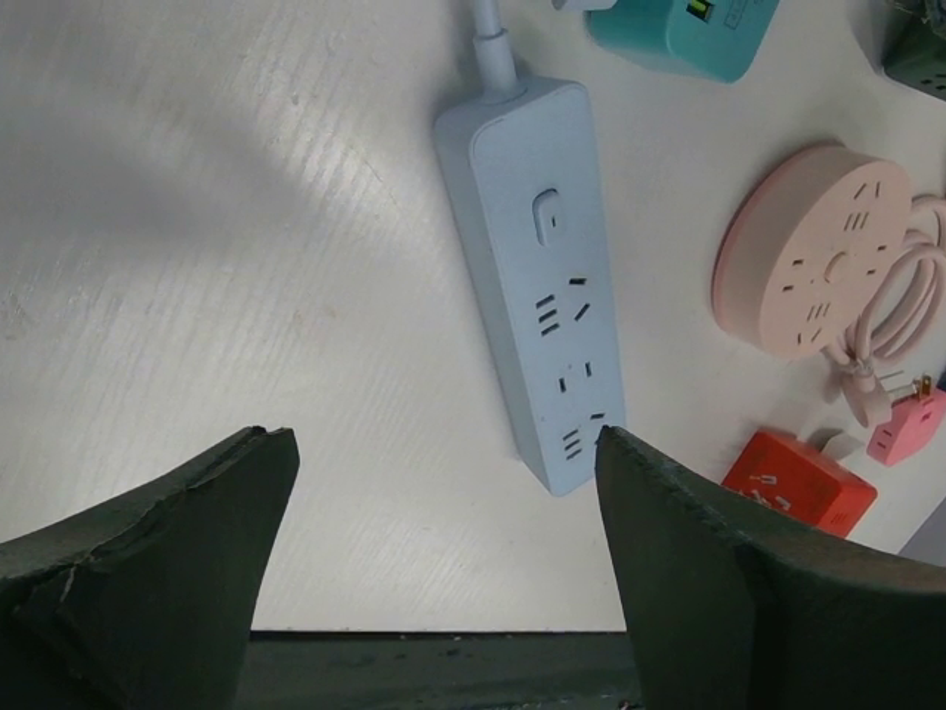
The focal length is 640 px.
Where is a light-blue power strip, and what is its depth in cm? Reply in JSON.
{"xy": [532, 281], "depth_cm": 20.8}
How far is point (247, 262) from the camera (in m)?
0.191
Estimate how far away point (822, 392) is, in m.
0.382
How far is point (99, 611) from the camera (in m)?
0.072
